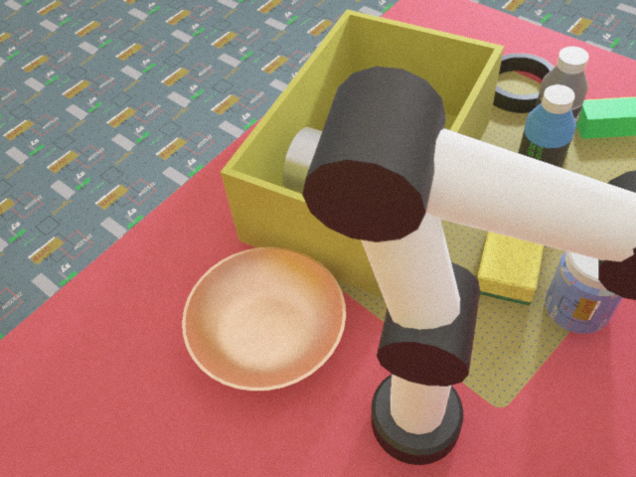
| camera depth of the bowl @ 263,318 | 71cm |
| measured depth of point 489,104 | 82cm |
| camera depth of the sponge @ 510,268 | 69cm |
